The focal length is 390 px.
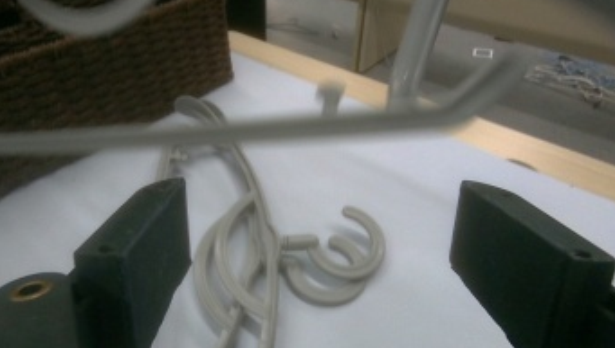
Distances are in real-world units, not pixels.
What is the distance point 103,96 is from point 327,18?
7.553ft

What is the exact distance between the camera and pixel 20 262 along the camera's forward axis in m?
0.303

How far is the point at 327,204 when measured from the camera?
0.365 metres

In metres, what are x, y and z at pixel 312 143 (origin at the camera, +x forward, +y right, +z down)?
(0.417, 0.005, -0.032)

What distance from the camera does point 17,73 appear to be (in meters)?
0.322

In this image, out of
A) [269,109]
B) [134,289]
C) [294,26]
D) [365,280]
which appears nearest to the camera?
[134,289]

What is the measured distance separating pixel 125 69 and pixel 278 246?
0.837ft

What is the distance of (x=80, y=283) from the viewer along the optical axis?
6.5 cm

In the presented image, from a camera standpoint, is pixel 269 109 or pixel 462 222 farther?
pixel 269 109

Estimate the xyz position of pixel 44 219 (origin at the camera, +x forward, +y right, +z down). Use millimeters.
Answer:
(338, -238, 41)

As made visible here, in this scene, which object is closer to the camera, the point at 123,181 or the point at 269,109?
the point at 123,181

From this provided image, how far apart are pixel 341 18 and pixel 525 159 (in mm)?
2255

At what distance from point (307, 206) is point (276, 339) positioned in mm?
129

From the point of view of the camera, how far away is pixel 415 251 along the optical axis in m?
0.328

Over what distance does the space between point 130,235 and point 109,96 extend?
38.2cm

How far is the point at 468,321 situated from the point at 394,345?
5.8 centimetres

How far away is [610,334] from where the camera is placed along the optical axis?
0.068 meters

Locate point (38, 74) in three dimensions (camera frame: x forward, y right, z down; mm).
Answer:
(336, -241, -89)

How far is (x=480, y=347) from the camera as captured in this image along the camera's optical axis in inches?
10.58

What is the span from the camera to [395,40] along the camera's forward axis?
2.109 m

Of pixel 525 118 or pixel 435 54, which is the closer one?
pixel 525 118

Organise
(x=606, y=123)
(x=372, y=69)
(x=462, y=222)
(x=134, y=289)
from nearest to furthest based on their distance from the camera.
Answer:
(x=134, y=289)
(x=462, y=222)
(x=606, y=123)
(x=372, y=69)

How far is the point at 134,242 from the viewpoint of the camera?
6.9 cm
